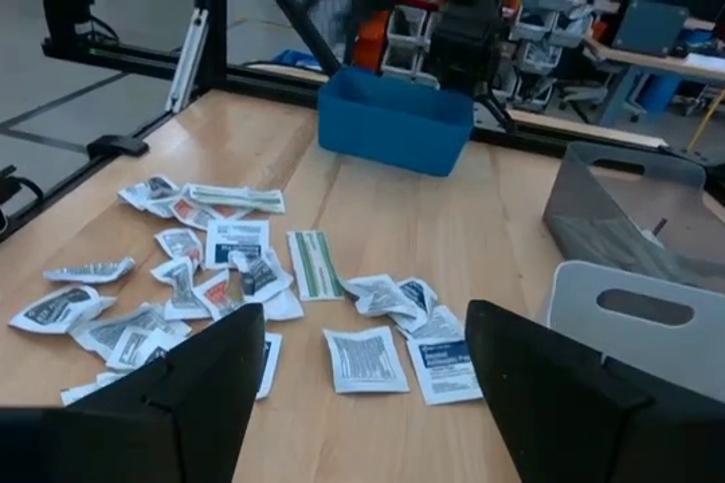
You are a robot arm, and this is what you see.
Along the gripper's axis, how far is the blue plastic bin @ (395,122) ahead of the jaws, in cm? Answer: 41.5 cm
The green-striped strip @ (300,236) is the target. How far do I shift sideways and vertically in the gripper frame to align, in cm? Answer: 3.1 cm left; 7.6 cm down
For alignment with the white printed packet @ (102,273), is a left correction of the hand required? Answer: Yes
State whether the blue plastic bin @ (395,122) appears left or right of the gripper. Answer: Right
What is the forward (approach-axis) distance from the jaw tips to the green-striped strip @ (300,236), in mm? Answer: 269 mm
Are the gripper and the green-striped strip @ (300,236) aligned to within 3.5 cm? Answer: No
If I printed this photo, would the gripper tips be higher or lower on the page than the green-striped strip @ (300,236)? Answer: Lower
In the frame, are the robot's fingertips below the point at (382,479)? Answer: No
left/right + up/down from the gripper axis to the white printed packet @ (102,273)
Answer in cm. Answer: 17.1 cm left; 7.6 cm down
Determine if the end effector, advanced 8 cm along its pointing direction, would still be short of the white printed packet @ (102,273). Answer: Yes
